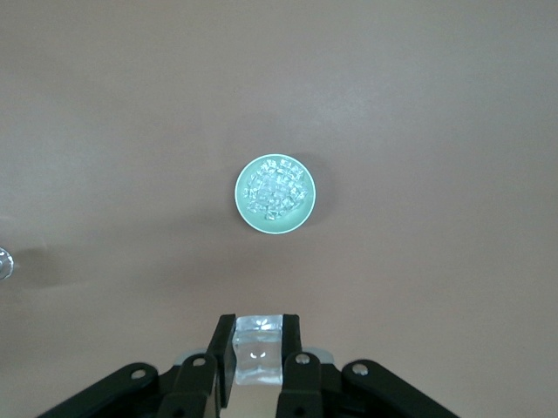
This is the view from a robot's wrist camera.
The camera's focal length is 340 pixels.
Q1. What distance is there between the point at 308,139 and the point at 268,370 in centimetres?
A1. approximately 50.1 centimeters

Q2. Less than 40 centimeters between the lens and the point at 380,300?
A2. no

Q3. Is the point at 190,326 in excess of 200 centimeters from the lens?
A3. no

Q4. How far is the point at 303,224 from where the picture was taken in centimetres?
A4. approximately 62.5 centimeters

